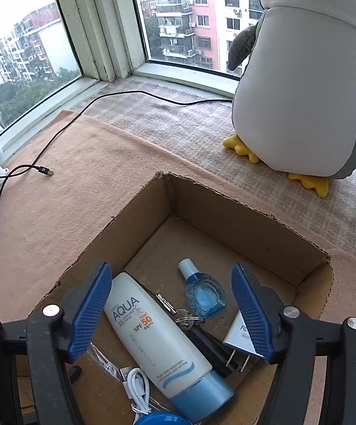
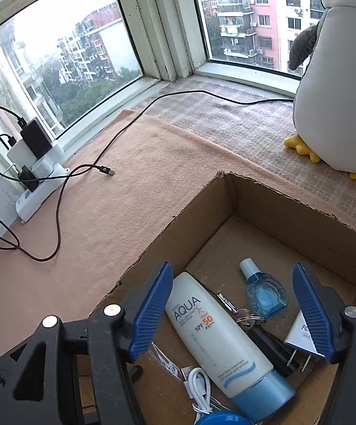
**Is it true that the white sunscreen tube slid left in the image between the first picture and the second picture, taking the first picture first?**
no

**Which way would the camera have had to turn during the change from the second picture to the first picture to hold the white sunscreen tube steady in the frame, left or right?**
left

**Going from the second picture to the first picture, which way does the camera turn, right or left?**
right

